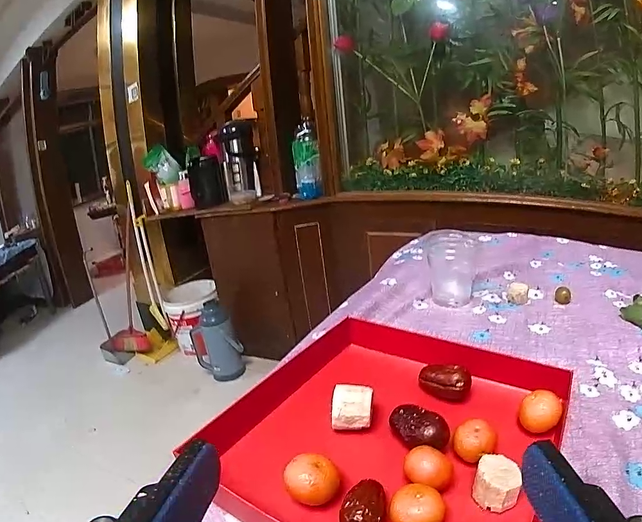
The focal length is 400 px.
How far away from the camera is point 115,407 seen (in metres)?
1.632

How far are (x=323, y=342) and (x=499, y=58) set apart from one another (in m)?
1.317

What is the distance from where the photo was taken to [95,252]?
3775mm

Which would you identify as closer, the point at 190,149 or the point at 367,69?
the point at 367,69

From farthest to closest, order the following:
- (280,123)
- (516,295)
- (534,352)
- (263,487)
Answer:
(280,123) → (516,295) → (534,352) → (263,487)

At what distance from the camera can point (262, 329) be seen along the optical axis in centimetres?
179.9

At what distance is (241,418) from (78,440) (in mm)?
1678

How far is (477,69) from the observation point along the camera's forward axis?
4.090 ft

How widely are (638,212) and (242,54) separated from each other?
4288mm

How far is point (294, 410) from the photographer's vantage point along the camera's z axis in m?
0.320

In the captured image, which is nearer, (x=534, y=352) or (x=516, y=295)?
(x=534, y=352)

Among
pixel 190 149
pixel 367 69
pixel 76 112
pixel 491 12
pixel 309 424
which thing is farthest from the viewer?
pixel 76 112

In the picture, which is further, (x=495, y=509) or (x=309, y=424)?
(x=309, y=424)

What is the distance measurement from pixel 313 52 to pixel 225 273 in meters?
1.042

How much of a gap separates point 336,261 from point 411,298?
1.167 meters

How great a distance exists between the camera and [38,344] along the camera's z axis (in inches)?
97.68

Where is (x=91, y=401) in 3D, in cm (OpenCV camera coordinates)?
(-121.7, 65.6, 170.4)

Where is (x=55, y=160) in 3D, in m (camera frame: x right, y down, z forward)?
(-2.420, -1.022, 2.928)

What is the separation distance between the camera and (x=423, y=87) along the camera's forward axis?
137.5 cm

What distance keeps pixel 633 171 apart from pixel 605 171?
4.74 inches

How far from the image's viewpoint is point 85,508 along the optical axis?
1.049 m

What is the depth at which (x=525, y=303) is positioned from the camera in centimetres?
47.6

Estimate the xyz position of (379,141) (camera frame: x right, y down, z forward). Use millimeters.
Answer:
(221, -489, 1540)
